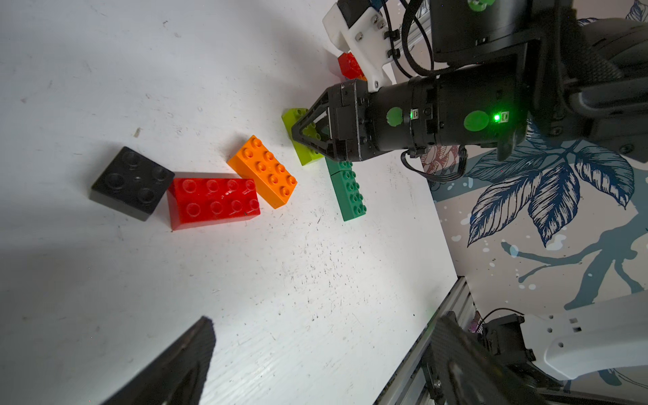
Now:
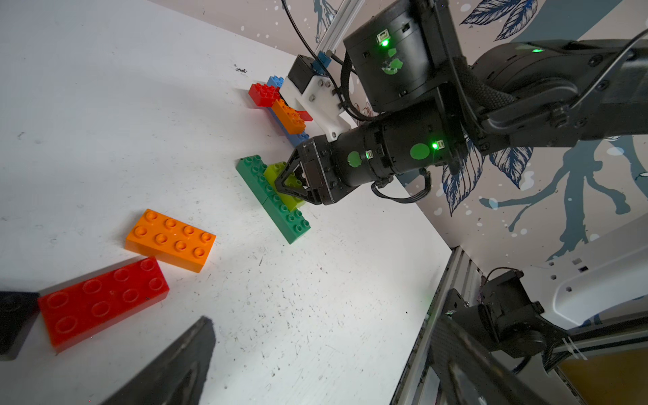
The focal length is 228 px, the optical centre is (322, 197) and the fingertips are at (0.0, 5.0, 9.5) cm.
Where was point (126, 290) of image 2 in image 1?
[234, 200]
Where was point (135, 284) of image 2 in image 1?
[240, 198]
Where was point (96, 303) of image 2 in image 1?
[214, 202]
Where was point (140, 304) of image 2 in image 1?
[240, 216]
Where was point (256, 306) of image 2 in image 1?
[310, 257]
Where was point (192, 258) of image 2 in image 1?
[278, 194]
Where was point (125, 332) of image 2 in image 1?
[219, 235]
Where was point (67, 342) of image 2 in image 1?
[187, 224]
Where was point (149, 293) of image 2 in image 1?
[248, 210]
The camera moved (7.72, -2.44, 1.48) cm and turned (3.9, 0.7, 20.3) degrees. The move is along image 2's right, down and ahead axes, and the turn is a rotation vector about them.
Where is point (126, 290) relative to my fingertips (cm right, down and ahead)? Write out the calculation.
Match in image 1: (234, 200)
Lens distortion: small
Without the rotation = (234, 200) rotated by (-3.9, -0.7, -20.3) degrees = (239, 247)
Parallax in x = 239 − 126 = 113 px
Pixels from centre = 239 − 322 = -83 px
Depth = (focal length × move right − pixels from centre × move ahead) ÷ parallax = (228 × 7.72 − (-83) × 1.48) ÷ 113 = (1760.16 − (-122.84)) ÷ 113 = 1883 ÷ 113 = 16.7 cm
Right of the camera ≈ -14.5 cm
Down from the camera ≈ 6.3 cm
From the fingertips = (right, down, depth) − fingertips = (-14.5, 6.3, 16.7) − (0.0, 5.0, 9.5) = (-14.5, 1.3, 7.2) cm
If I closed now, would that point be between the fingertips? no
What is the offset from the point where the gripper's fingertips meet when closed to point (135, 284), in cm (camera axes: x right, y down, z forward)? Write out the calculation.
Match in image 1: (240, 198)
Lens distortion: small
Without the rotation = (240, 198) rotated by (-3.9, -0.7, -20.3) degrees = (245, 243)
Parallax in x = 245 − 135 = 110 px
Pixels from centre = 245 − 322 = -77 px
Depth = (focal length × move right − pixels from centre × move ahead) ÷ parallax = (228 × 7.72 − (-77) × 1.48) ÷ 110 = (1760.16 − (-113.96)) ÷ 110 = 1874.12 ÷ 110 = 17.0 cm
Right of the camera ≈ -14.0 cm
Down from the camera ≈ 6.1 cm
From the fingertips = (right, down, depth) − fingertips = (-14.0, 6.1, 17.0) − (0.0, 5.0, 9.5) = (-14.0, 1.1, 7.5) cm
If I closed now, would that point be between the fingertips? no
